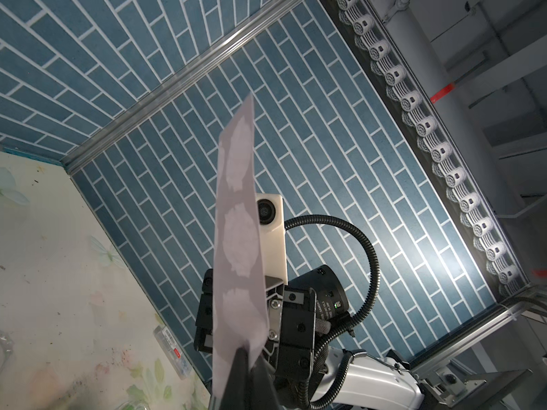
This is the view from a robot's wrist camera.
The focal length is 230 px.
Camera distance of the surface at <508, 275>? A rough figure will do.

72 centimetres

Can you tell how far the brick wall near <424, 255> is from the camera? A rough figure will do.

72 centimetres

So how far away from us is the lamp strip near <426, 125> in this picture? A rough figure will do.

72 centimetres

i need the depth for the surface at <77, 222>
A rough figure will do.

49 centimetres

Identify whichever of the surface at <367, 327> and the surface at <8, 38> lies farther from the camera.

the surface at <367, 327>

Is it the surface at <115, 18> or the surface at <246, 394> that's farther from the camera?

the surface at <115, 18>

